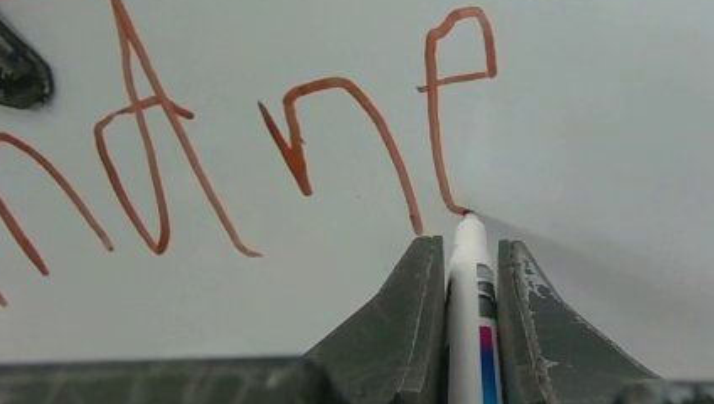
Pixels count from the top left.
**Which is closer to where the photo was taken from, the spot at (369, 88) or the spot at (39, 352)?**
the spot at (369, 88)

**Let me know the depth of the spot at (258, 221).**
8 inches

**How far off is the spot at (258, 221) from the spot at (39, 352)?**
3 inches

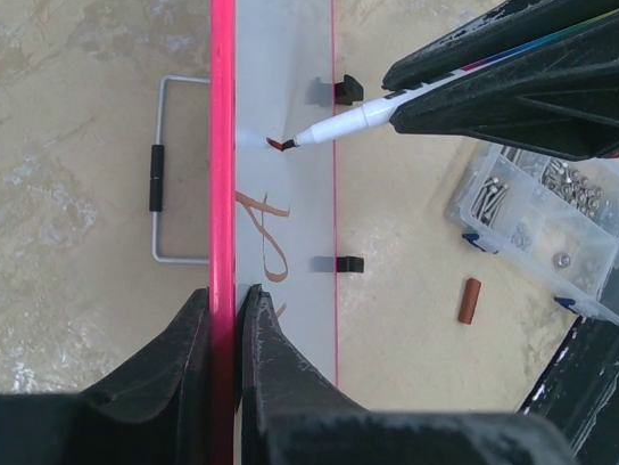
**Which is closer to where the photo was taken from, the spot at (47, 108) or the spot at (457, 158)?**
the spot at (47, 108)

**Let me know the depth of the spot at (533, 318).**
20 inches

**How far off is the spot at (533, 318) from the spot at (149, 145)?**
16 inches

